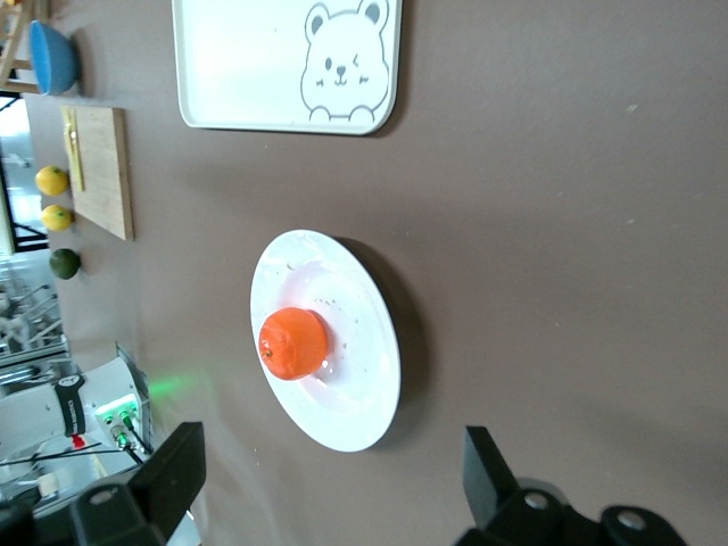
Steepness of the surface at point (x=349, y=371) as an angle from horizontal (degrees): 1°
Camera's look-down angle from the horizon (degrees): 44°
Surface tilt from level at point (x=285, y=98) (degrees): 1°
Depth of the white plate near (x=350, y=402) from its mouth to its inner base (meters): 0.027 meters
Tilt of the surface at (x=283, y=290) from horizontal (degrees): 27°
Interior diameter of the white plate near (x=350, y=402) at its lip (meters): 0.215 meters
